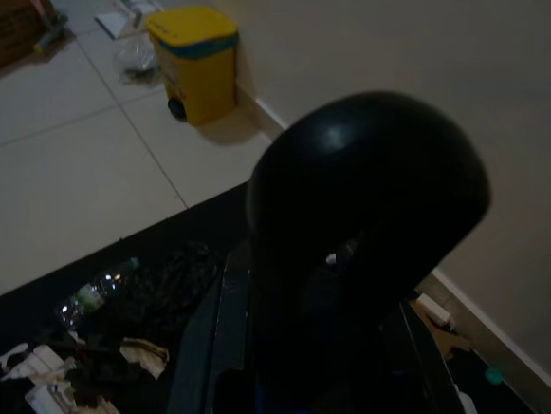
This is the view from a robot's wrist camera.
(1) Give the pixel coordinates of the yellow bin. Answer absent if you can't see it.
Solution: (192, 62)
